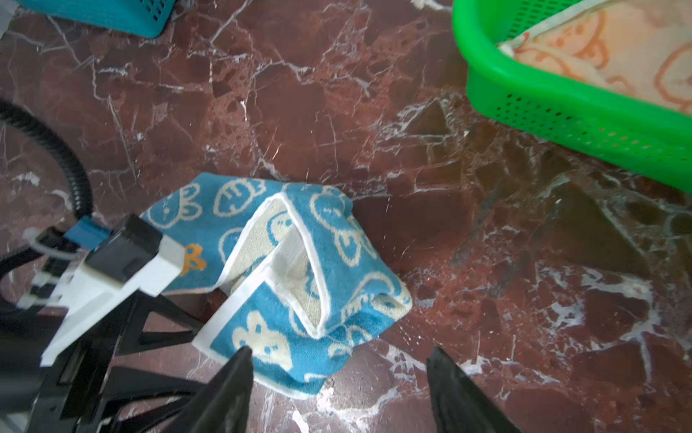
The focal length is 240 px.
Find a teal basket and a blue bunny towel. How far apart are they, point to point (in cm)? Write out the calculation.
Teal basket: at (138, 17), depth: about 31.5 cm
Blue bunny towel: at (277, 242), depth: about 24.3 cm
Offset across the image: about 33.1 cm
Depth offset = 31.5 - 24.3 = 7.2 cm
Total distance = sqrt(offset across the image^2 + depth offset^2) = sqrt(33.1^2 + 7.2^2) = 33.9 cm
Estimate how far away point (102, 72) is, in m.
0.363
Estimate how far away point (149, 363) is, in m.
0.276
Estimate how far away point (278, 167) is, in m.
0.286
